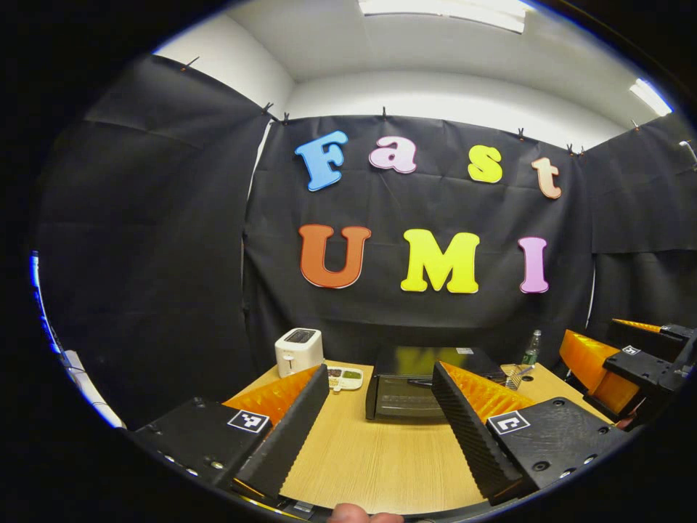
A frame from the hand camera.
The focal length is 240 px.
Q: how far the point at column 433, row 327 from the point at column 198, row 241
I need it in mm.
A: Straight line: 1045 mm.
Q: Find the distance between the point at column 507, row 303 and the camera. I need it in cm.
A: Roughly 86.0 cm from the viewpoint.
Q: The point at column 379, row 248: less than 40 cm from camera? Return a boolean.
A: false
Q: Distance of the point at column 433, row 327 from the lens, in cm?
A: The camera is 92.0 cm from the point at column 433, row 327.
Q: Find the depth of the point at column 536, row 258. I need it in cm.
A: Approximately 85.1 cm.
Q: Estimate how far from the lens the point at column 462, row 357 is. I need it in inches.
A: Depth: 21.5 in.
